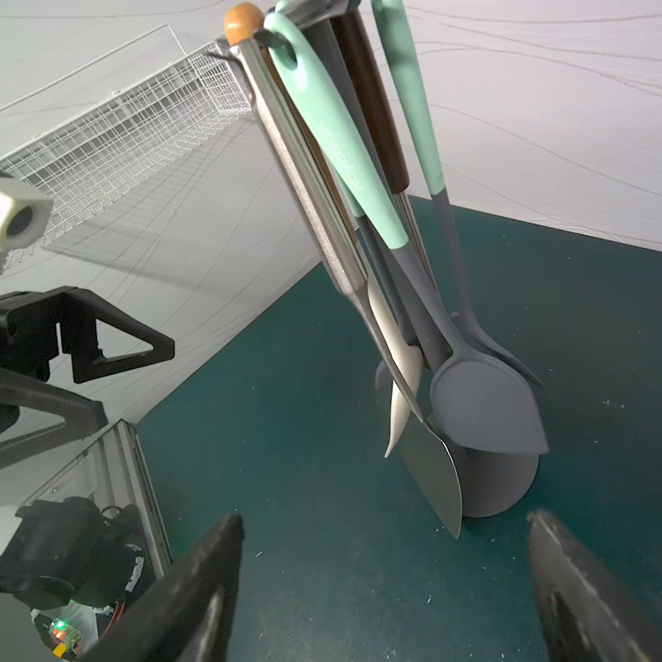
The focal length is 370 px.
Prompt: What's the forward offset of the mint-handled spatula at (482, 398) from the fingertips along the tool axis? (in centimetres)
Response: 18.2 cm in the pointing direction.

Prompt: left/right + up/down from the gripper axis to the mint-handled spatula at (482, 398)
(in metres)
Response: It's 0.081 m right and 0.098 m down in the gripper's frame.

